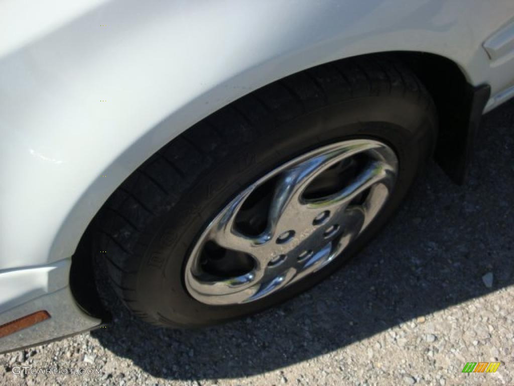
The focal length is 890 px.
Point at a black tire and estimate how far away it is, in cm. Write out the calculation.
Location: (242, 159)
Edge pixels: (109, 270), (412, 74)
Size in the image = √((412 − 109)² + (270 − 74)²) = 361 px
Physical size ≈ 56.0 cm
Depth = focal length × physical size ÷ size in the image = 890 × 56.0 ÷ 361 = 138.1 cm
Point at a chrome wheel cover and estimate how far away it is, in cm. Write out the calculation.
Location: (292, 223)
Edge pixels: (190, 295), (392, 153)
Size in the image = √((392 − 190)² + (295 − 153)²) = 247 px
Physical size ≈ 43.4 cm
Depth = focal length × physical size ÷ size in the image = 890 × 43.4 ÷ 247 = 156.4 cm
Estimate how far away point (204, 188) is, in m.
1.347
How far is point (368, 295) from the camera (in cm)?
177.3
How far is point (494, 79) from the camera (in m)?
1.510
